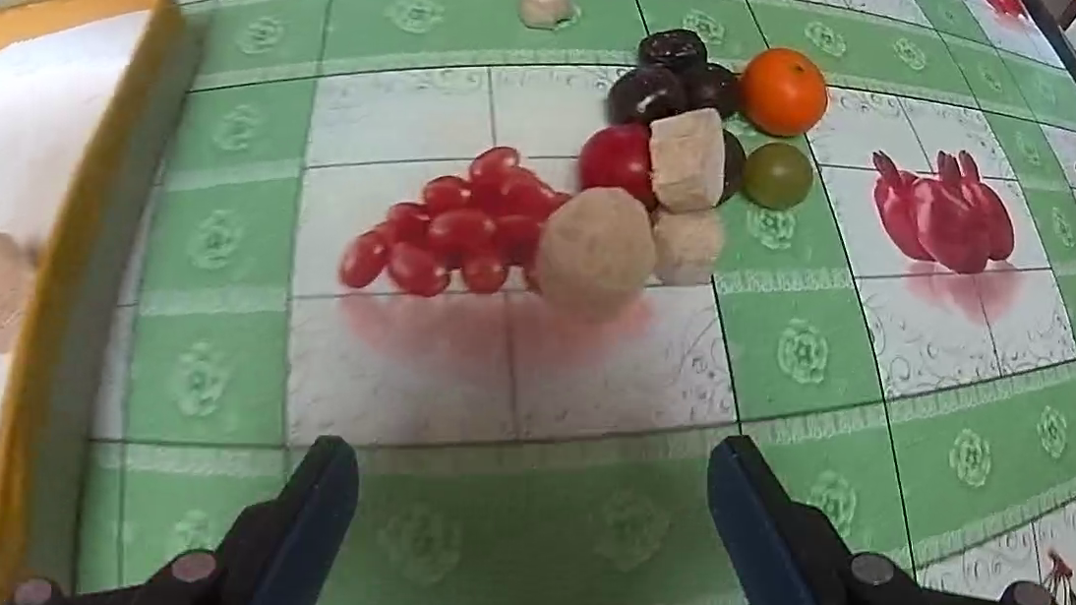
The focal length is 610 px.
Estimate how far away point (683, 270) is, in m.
0.179
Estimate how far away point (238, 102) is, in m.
0.208
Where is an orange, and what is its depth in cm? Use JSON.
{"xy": [782, 86], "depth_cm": 19.9}
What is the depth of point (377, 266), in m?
0.184
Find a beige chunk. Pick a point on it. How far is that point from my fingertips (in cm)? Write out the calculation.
Where the fingertips would meet: pixel (529, 443), depth ≈ 13.1 cm
Beige chunk: pixel (596, 245), depth ≈ 15.7 cm
Forward = object depth - fingertip depth = 15.7 - 13.1 = 2.6 cm
Right of the fingertips ≈ 1.7 cm
Down from the fingertips ≈ -4.5 cm
Total distance = sqrt(forward^2 + right^2 + down^2) = sqrt(2.6^2 + 1.7^2 + (-4.5)^2) = 5.5 cm
